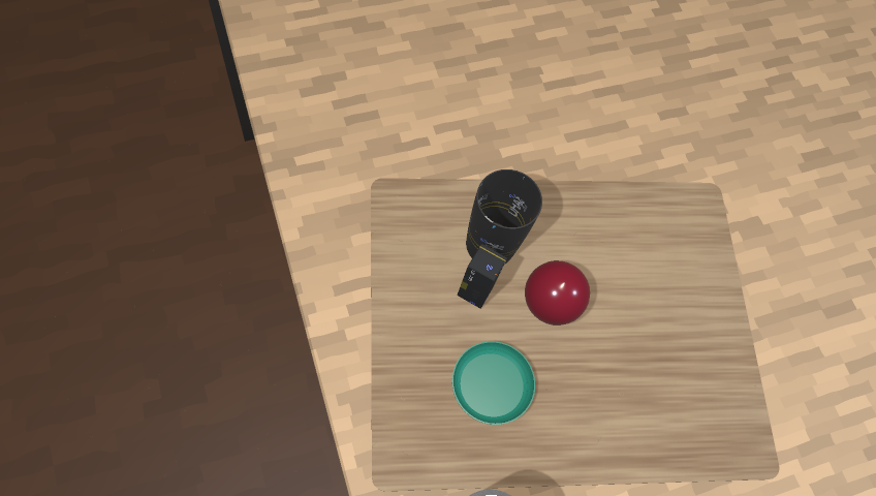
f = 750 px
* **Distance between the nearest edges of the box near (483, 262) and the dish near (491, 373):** 3 cm
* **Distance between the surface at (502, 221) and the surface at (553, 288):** 10 cm
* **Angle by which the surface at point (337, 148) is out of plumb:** 90°
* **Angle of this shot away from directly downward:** 24°
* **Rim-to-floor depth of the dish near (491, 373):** 1 cm
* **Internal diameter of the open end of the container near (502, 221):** 5 cm
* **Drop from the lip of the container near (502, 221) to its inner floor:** 9 cm
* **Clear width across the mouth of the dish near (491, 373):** 7 cm
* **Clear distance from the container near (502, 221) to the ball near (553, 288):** 2 cm
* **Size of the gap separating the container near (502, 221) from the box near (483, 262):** 1 cm
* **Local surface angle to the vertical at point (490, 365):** 90°
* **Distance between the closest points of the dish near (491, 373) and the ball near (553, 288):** 3 cm
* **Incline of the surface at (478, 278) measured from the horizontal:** 89°
